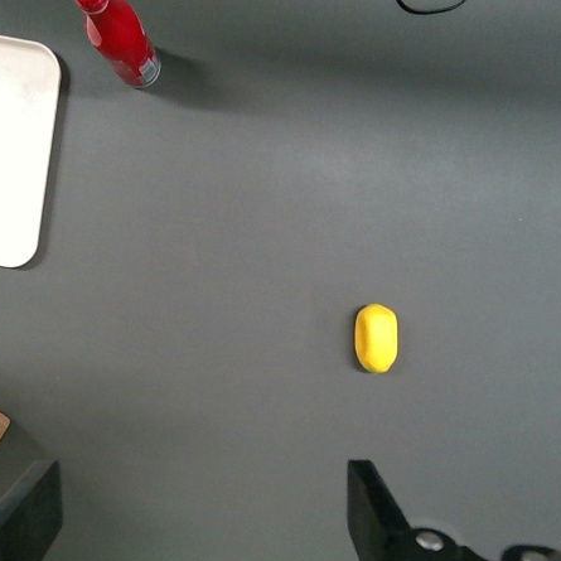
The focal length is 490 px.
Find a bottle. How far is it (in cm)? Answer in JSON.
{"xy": [120, 40], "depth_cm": 45.3}
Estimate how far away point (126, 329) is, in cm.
60.0
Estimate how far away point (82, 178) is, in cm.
57.9
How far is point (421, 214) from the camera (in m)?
0.577
